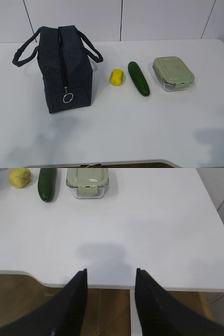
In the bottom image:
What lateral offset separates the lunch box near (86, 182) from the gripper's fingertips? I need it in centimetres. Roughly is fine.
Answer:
Left by 5cm.
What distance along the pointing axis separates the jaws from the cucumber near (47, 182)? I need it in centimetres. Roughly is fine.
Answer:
~38cm.
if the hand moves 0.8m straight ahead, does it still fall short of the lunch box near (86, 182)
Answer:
No.
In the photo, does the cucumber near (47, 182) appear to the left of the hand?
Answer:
Yes.
